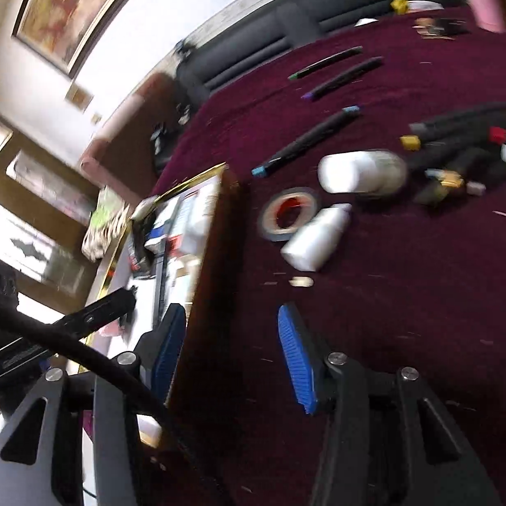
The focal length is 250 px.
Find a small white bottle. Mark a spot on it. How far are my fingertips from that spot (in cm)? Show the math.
Where the fingertips would meet: at (232, 316), depth ≈ 12.9 cm
Small white bottle: at (315, 240), depth ≈ 18.2 cm
Forward = object depth - fingertip depth = 18.2 - 12.9 = 5.3 cm
Right of the fingertips ≈ 6.3 cm
Down from the fingertips ≈ -4.1 cm
Distance = √(forward² + right² + down²) = √(5.3² + 6.3² + (-4.1)²) = 9.2 cm
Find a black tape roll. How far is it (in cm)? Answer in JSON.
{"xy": [286, 213], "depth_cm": 24.8}
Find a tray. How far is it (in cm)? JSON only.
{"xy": [202, 176], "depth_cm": 32.5}
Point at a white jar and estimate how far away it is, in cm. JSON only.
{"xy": [358, 172], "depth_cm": 16.2}
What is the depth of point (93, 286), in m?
2.685
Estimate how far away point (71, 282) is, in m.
2.574
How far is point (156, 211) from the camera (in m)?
0.364
